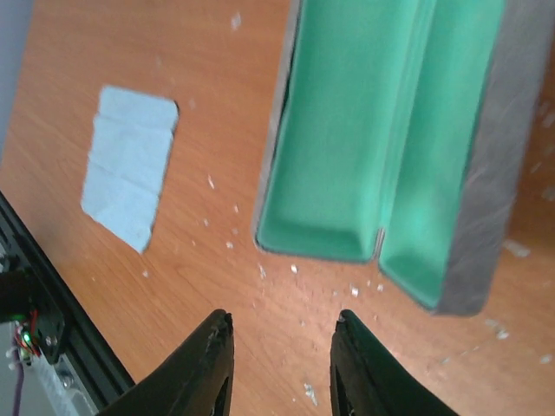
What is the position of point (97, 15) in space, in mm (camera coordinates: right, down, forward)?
(-206, -219, 384)

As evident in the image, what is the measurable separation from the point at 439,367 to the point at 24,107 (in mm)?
610

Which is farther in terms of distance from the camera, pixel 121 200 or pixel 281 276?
pixel 121 200

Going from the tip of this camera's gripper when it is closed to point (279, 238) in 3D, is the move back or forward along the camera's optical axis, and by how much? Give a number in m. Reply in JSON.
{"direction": "forward", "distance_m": 0.078}

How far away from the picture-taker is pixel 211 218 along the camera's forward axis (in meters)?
0.263

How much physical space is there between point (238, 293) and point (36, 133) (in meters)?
0.418

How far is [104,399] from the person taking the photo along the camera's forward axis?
33.5 cm

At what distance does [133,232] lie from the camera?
12.69 inches

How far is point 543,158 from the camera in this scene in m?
0.146

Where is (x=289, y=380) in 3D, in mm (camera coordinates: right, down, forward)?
(8, 111, 216)

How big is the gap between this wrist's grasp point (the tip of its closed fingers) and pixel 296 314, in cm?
12.5

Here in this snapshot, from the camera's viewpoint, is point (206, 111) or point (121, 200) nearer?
point (206, 111)

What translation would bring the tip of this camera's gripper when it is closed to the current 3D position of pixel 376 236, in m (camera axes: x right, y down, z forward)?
(0.050, -0.017, 0.081)

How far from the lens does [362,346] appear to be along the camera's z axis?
0.231 feet

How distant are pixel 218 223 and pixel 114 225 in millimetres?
147

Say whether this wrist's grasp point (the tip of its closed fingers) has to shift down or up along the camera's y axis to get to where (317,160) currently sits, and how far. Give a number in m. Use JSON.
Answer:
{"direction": "up", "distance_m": 0.056}

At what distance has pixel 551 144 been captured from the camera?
14.4 centimetres

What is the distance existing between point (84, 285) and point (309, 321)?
28.5cm

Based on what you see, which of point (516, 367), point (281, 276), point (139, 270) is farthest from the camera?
point (139, 270)

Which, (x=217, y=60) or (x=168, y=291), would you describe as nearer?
(x=217, y=60)

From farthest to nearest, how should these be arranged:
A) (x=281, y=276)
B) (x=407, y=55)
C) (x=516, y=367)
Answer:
(x=281, y=276), (x=407, y=55), (x=516, y=367)

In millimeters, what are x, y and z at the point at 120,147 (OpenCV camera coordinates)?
(-158, -59, 341)

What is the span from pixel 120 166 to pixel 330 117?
0.821 feet

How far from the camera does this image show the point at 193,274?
0.272 meters

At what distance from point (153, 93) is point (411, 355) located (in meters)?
0.296

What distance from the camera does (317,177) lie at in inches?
6.86

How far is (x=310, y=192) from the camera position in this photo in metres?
0.175
